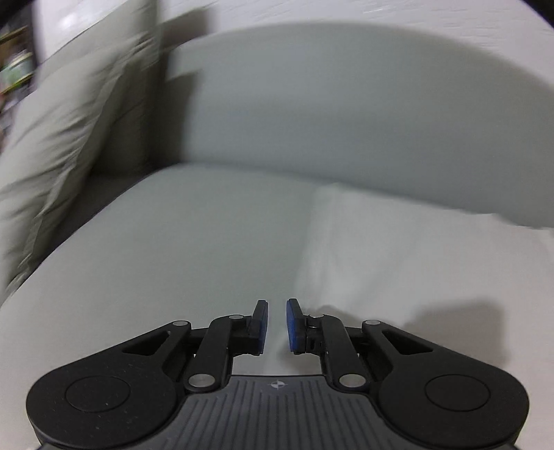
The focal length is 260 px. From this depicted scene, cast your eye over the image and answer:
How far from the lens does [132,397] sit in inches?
1.86

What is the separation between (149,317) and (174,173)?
28.9cm

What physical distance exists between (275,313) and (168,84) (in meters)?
0.504

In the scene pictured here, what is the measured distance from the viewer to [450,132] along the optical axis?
26.5cm

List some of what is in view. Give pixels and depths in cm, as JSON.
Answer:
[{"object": "sofa seat", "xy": [190, 242], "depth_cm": 25.9}, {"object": "white garment", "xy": [416, 256], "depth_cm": 21.7}]

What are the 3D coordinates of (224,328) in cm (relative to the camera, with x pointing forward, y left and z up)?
(9.1, 1.8, -3.3)

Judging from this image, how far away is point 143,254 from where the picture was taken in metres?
0.251

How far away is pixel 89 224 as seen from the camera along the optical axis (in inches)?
12.42

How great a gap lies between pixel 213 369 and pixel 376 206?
0.268m

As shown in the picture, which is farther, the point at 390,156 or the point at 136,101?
the point at 136,101

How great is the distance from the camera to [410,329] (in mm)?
163

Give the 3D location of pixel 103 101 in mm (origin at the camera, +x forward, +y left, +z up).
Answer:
(297, 271, 222)

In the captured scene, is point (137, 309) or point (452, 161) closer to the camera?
point (137, 309)

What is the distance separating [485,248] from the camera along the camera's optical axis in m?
0.212

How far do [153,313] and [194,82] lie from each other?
42.6 cm

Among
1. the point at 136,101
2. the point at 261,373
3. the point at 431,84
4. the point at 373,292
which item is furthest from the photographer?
the point at 136,101

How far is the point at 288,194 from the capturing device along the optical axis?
0.315 metres

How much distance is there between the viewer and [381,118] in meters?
0.303
